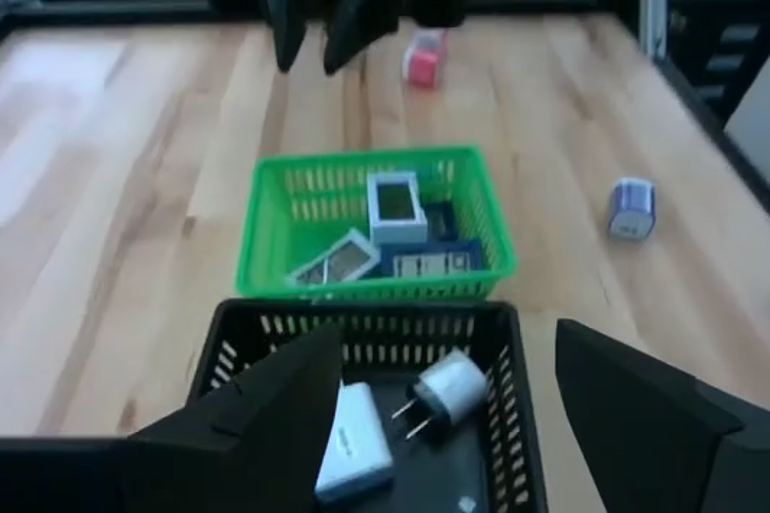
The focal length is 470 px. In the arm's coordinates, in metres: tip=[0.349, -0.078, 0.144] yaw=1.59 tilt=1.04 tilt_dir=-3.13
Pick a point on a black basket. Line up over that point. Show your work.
Black basket: pixel (473, 474)
Going straight down, the gripper lands at: (427, 498)
Offset right in the image ~ 0.023 m
Offset up in the image ~ 0.011 m
Image right, in the arm's axes = (cos(yaw), sin(yaw)) = (cos(1.59), sin(1.59)) = (-0.019, 1.000)
Image up, in the arm's axes = (-sin(yaw), cos(yaw)) = (-1.000, -0.019)
Move = offset right * image right + offset up * image up = 0.023 * (-0.019, 1.000) + 0.011 * (-1.000, -0.019) = (-0.011, 0.023) m
New position = tip + move = (0.349, -0.078) + (-0.011, 0.023) = (0.338, -0.055) m
Distance to move = sqrt((-0.011)**2 + 0.023**2) = 0.025 m
Already lined up (within 0.02 m)? 0.025 >= 0.02, so no
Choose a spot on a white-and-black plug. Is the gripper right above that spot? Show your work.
White-and-black plug: pixel (448, 390)
Going straight down, the gripper lands at: (427, 498)
Offset right in the image ~ 0.011 m
Offset up in the image ~ 0.043 m
Image right, in the arm's axes = (cos(yaw), sin(yaw)) = (cos(1.59), sin(1.59)) = (-0.019, 1.000)
Image up, in the arm's axes = (-sin(yaw), cos(yaw)) = (-1.000, -0.019)
Move = offset right * image right + offset up * image up = 0.011 * (-0.019, 1.000) + 0.043 * (-1.000, -0.019) = (-0.043, 0.010) m
New position = tip + move = (0.349, -0.078) + (-0.043, 0.010) = (0.306, -0.068) m
Distance to move = sqrt((-0.043)**2 + 0.010**2) = 0.044 m
Lined up (within 0.02 m)? 0.044 >= 0.02, so no
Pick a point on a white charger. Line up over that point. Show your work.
White charger: pixel (357, 468)
Going straight down, the gripper lands at: (427, 498)
Offset right in the image ~ -0.033 m
Offset up in the image ~ 0.007 m
Image right, in the arm's axes = (cos(yaw), sin(yaw)) = (cos(1.59), sin(1.59)) = (-0.019, 1.000)
Image up, in the arm's axes = (-sin(yaw), cos(yaw)) = (-1.000, -0.019)
Move = offset right * image right + offset up * image up = -0.033 * (-0.019, 1.000) + 0.007 * (-1.000, -0.019) = (-0.006, -0.033) m
New position = tip + move = (0.349, -0.078) + (-0.006, -0.033) = (0.343, -0.111) m
Distance to move = sqrt((-0.006)**2 + (-0.033)**2) = 0.034 m
Already lined up (within 0.02 m)? 0.034 >= 0.02, so no
